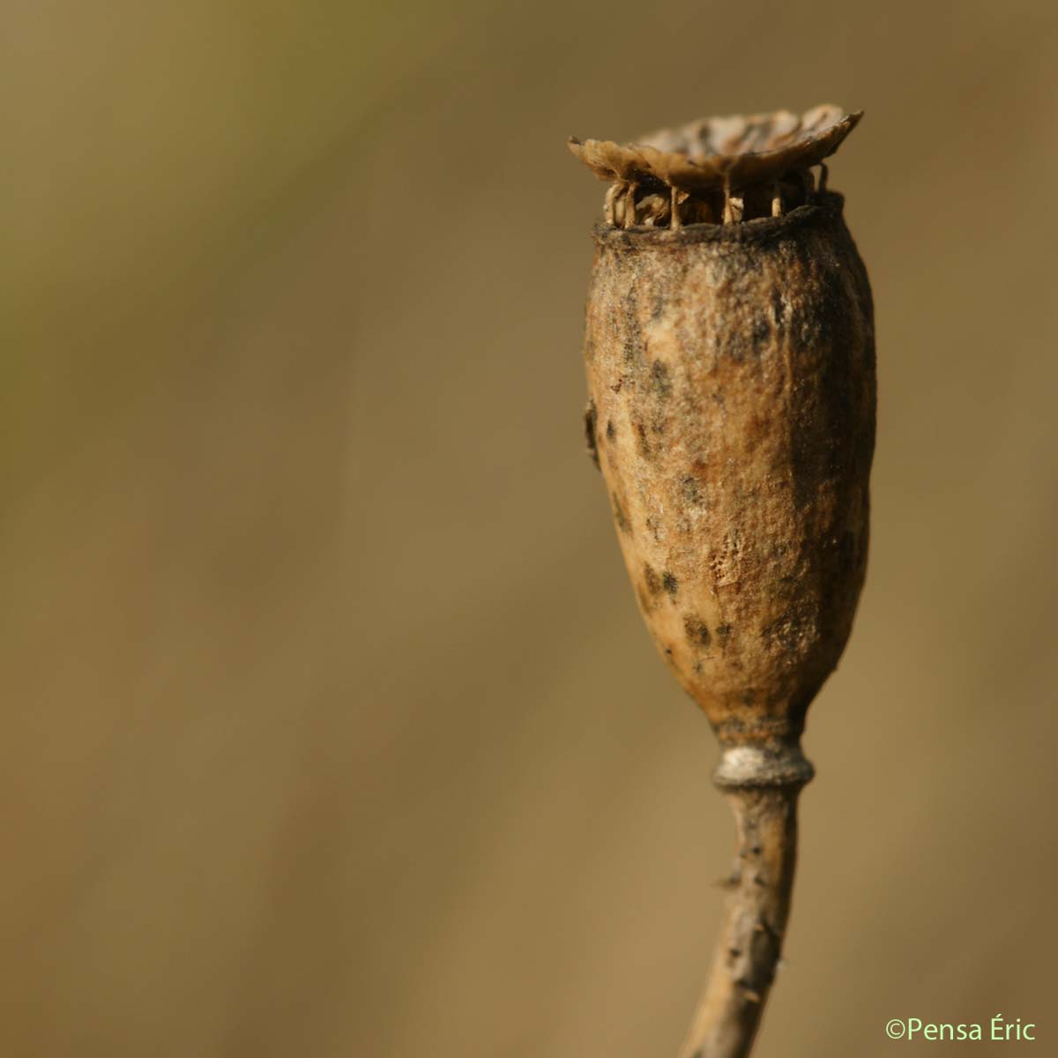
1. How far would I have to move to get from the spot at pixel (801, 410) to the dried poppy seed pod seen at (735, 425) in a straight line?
About 0.002 m.
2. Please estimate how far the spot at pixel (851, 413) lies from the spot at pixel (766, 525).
About 0.004 m.
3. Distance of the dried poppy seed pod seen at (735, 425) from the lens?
About 0.066 m.
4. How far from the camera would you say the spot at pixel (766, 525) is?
About 0.067 m.
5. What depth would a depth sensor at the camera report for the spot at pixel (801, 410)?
About 0.066 m.
